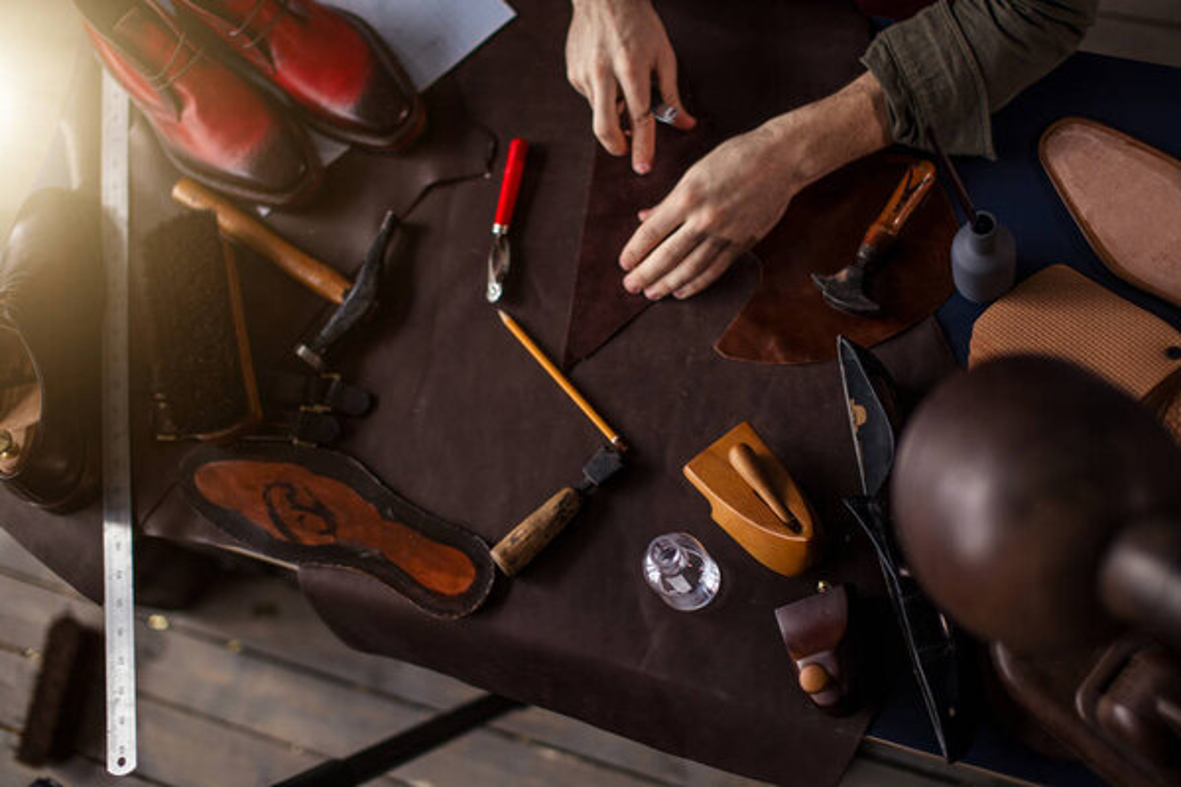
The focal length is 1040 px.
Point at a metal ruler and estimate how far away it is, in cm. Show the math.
Pixel: (115, 431)
Edge pixels: (103, 71), (121, 774)
Span in pixels = sqrt((121 - 103)**2 + (774 - 71)**2) = 703 px
True span ~ 63.4 cm
Depth = focal length * true span / span in pixels = 1040 * 63.4 / 703 = 93.8 cm
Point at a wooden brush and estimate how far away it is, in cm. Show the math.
Pixel: (197, 333)
Edge pixels: (184, 215), (211, 439)
Span in pixels = sqrt((211 - 184)**2 + (439 - 215)**2) = 226 px
True span ~ 18.4 cm
Depth = focal length * true span / span in pixels = 1040 * 18.4 / 226 = 84.7 cm
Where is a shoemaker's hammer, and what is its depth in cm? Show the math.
Pixel: (302, 266)
Edge pixels: (178, 183), (369, 311)
Span in pixels = sqrt((369 - 178)**2 + (311 - 183)**2) = 230 px
True span ~ 19.2 cm
Depth = focal length * true span / span in pixels = 1040 * 19.2 / 230 = 86.8 cm
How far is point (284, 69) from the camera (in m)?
0.881
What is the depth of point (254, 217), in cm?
91.2
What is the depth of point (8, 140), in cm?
126.4
